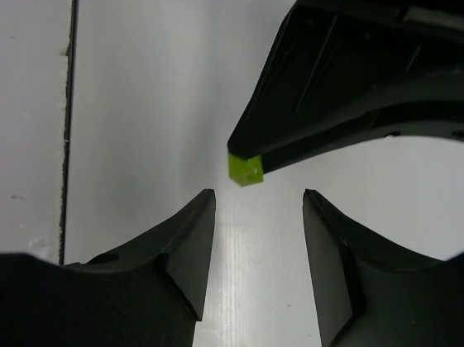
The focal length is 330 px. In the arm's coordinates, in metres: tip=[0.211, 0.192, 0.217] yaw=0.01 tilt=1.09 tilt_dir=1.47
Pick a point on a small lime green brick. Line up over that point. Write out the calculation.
Small lime green brick: at (246, 173)
Spot straight below the gripper: (215, 215)
Gap right in the picture: about -0.004 m
Gap up in the picture: about 0.014 m
Picture right, in the arm's axes = (cos(yaw), sin(yaw)) = (cos(0.01), sin(0.01)) = (1.000, 0.010)
Picture up, in the arm's axes = (-sin(yaw), cos(yaw)) = (-0.010, 1.000)
Move = gap right * picture right + gap up * picture up = -0.004 * (1.000, 0.010) + 0.014 * (-0.010, 1.000) = (-0.004, 0.014) m
Target = tip + move = (0.211, 0.192) + (-0.004, 0.014) = (0.207, 0.206) m
Distance to move = sqrt((-0.004)^2 + 0.014^2) = 0.015 m
Lined up to begin with (within 0.02 m)? 0.015 < 0.02, so yes
